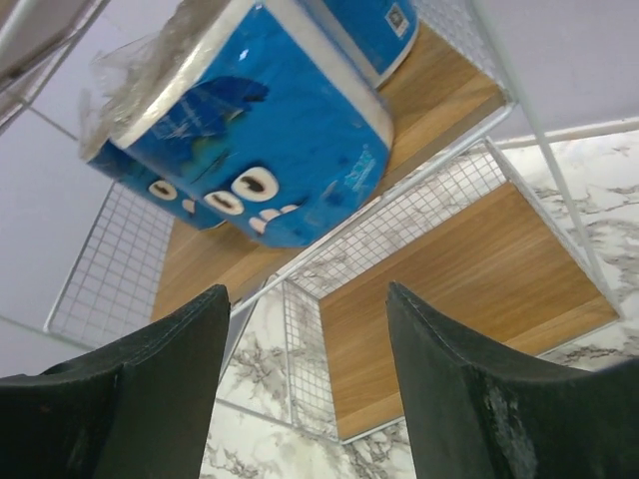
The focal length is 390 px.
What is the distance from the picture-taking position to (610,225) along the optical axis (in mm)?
363

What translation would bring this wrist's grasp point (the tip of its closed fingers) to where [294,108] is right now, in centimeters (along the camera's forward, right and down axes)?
(1.6, -0.6, -7.6)

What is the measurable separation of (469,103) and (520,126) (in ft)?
1.110

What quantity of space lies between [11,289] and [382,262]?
48.0 centimetres

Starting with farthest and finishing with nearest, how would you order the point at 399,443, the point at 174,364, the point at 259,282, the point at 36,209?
1. the point at 36,209
2. the point at 399,443
3. the point at 259,282
4. the point at 174,364

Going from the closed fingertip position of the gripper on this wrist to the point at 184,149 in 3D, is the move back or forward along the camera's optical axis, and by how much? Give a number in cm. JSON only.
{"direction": "forward", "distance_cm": 2.2}

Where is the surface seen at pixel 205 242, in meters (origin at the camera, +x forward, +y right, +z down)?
(0.315, -0.094, 0.001)

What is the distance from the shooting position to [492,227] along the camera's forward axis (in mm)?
431

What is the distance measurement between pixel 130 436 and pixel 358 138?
0.492 ft

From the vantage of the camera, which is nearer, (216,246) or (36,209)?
(216,246)

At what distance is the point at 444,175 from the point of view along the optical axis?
1.767 feet

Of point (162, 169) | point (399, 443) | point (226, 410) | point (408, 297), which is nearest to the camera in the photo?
point (408, 297)

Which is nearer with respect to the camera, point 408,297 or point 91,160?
point 408,297

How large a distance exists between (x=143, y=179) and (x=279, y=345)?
372 millimetres

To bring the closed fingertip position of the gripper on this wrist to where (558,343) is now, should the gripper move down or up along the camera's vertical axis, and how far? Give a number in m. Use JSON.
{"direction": "down", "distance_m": 0.068}

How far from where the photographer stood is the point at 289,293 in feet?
2.070

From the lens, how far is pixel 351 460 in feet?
1.355

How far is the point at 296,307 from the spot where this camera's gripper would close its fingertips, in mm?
462

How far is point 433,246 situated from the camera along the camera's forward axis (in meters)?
0.473

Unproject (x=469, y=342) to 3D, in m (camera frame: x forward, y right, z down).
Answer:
(0.086, 0.033, 0.022)

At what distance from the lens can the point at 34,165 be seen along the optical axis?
516mm

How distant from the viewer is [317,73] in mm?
165

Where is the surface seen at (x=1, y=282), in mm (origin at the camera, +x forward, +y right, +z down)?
(491, -406, 52)

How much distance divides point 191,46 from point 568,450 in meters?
0.164

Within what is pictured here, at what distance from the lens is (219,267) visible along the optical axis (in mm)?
278

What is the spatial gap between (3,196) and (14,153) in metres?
0.058

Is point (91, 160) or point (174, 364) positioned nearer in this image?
point (174, 364)
